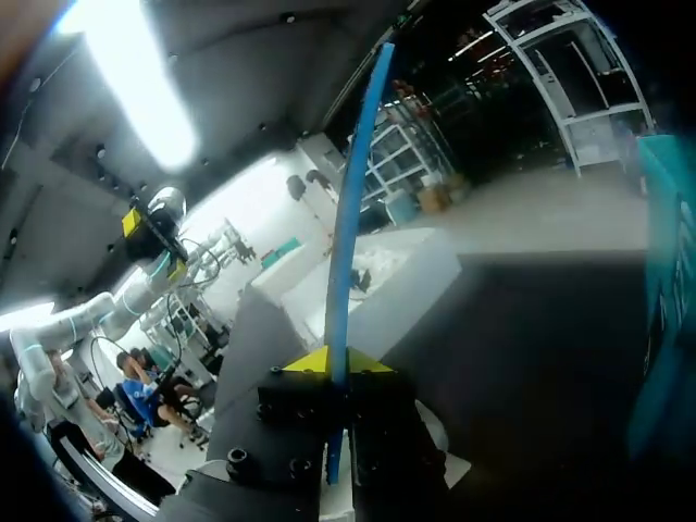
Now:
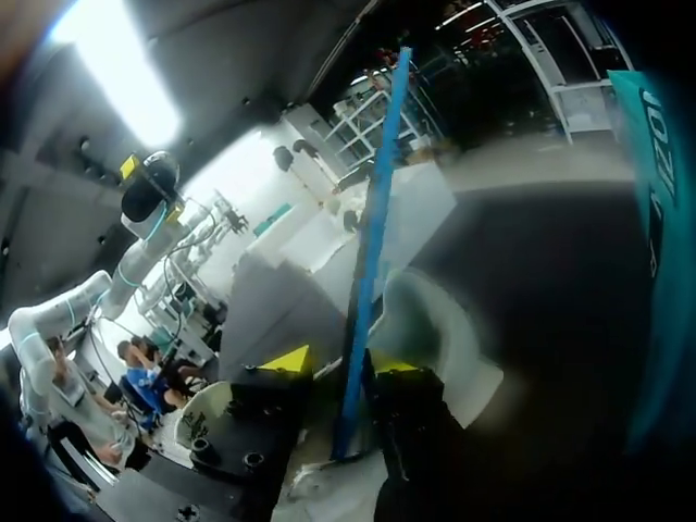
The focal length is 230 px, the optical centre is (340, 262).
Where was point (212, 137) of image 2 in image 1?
[227, 159]
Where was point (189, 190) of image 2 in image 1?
[201, 210]
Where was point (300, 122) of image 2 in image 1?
[315, 151]
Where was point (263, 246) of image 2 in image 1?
[267, 285]
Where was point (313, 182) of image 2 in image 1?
[324, 213]
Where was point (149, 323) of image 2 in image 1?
[149, 339]
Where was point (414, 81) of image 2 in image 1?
[428, 115]
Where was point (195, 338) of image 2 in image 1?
[193, 360]
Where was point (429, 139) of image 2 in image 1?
[440, 175]
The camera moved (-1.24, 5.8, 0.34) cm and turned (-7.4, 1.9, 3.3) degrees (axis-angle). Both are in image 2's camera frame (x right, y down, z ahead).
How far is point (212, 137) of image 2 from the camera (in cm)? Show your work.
Match in image 1: (227, 159)
Lens distortion: too large to triangulate
Depth by eye ~ 365.7 cm
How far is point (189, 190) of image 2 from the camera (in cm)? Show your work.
Match in image 1: (201, 210)
Lens distortion: too large to triangulate
Depth by eye ~ 366.4 cm
